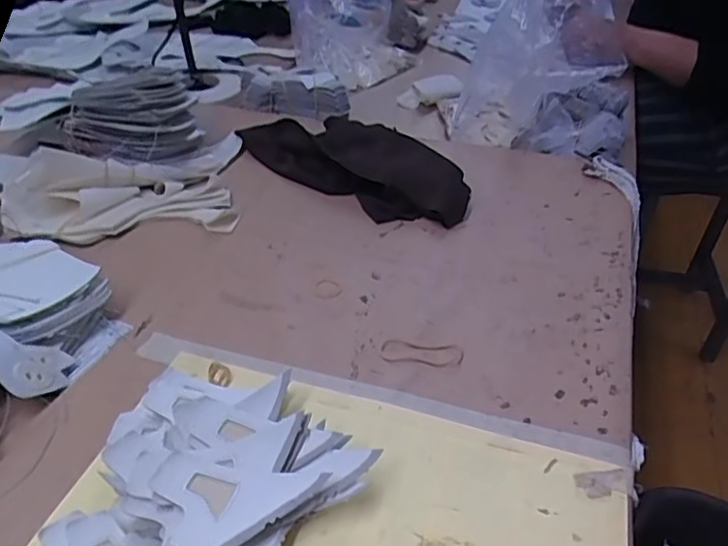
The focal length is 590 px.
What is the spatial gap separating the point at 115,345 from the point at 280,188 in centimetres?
22.7

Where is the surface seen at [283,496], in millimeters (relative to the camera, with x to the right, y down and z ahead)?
(-42, 118, 317)

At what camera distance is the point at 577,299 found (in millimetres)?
472

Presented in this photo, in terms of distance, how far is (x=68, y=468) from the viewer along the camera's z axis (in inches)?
14.57

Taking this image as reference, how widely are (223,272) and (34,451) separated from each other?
7.30 inches

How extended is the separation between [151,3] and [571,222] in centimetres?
94.6

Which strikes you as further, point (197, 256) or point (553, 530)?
point (197, 256)

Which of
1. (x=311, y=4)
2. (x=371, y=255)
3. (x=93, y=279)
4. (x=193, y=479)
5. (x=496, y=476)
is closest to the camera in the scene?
(x=193, y=479)

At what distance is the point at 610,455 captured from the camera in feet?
1.191

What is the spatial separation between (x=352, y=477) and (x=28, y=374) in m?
0.224

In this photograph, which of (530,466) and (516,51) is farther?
(516,51)

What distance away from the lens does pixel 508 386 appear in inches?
15.93

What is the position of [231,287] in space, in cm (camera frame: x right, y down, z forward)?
(-10.6, 1.1, 48.6)

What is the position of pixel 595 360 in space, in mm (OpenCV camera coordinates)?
(169, 64, 420)

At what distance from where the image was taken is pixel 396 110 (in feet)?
2.803

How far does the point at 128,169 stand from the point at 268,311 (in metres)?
0.223

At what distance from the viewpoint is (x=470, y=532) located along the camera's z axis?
0.330 meters

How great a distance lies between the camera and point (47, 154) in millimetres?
536

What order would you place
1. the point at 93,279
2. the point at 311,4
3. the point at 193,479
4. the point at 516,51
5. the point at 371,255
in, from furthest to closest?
the point at 311,4, the point at 516,51, the point at 371,255, the point at 93,279, the point at 193,479

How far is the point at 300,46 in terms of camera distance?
0.928 metres

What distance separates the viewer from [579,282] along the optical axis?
0.488 meters

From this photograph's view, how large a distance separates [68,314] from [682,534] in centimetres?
82.6

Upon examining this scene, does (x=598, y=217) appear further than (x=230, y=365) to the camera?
Yes
